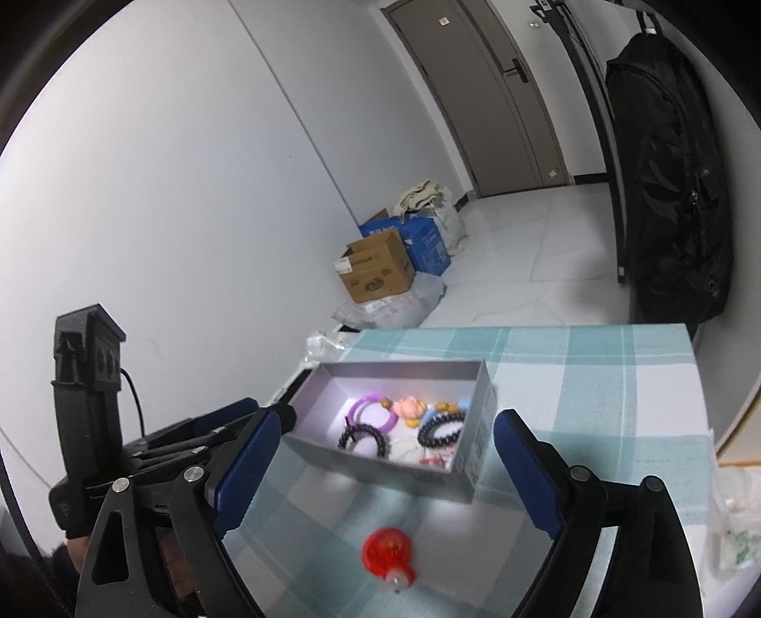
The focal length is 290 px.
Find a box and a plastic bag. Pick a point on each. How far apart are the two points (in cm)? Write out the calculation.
Box: at (374, 269), depth ~ 114.0 cm
Plastic bag: at (405, 310), depth ~ 111.7 cm
Gap in the image plane ~ 20.4 cm
Depth gap = 114.0 - 111.7 = 2.3 cm
Distance = sqrt(gap in the image plane**2 + depth gap**2) = sqrt(20.4**2 + 2.3**2) = 20.5 cm
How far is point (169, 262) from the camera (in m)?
0.732
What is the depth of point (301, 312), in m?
1.141
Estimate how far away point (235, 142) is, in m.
0.844
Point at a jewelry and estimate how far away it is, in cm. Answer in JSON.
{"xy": [376, 398], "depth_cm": 30.2}
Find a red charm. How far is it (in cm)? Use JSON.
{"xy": [386, 550], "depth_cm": 17.1}
